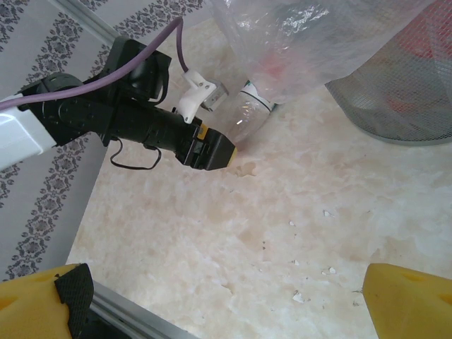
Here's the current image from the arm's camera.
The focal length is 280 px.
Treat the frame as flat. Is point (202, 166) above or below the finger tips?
Point (202, 166) appears above the finger tips in the frame.
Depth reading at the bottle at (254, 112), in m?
Maybe 0.462 m.
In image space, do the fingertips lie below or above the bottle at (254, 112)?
The fingertips appear below the bottle at (254, 112) in the frame.
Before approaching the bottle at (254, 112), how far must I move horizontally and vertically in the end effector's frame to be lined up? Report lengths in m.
The gripper should go 0.048 m right and 0.039 m down.
